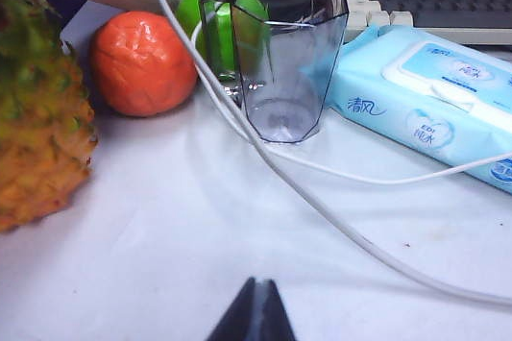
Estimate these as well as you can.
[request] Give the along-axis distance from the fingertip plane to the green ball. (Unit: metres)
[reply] 0.254
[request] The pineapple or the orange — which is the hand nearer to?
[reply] pineapple
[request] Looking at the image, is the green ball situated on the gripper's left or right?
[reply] left
